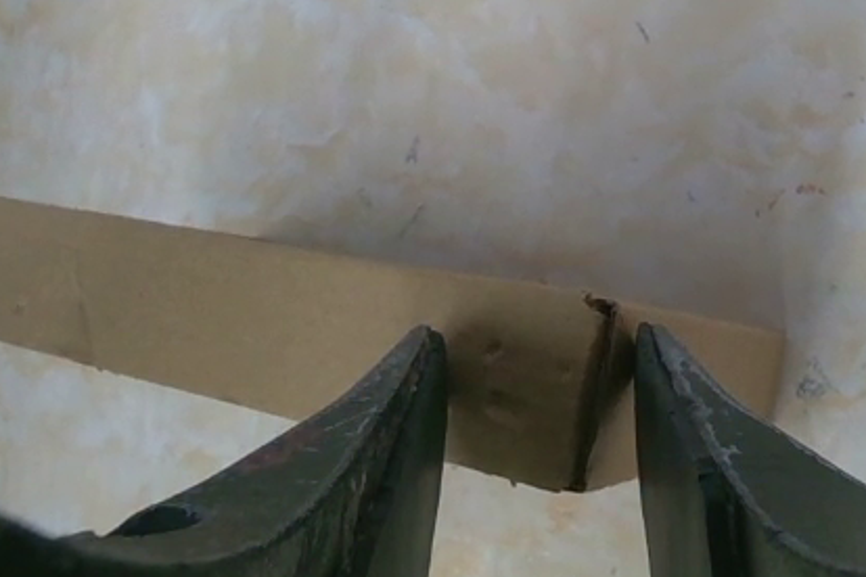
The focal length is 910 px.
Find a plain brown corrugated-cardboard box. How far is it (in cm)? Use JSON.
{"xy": [249, 320], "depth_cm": 16.8}
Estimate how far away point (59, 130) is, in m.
0.40
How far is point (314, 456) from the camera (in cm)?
9.0
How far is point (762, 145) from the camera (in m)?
0.27
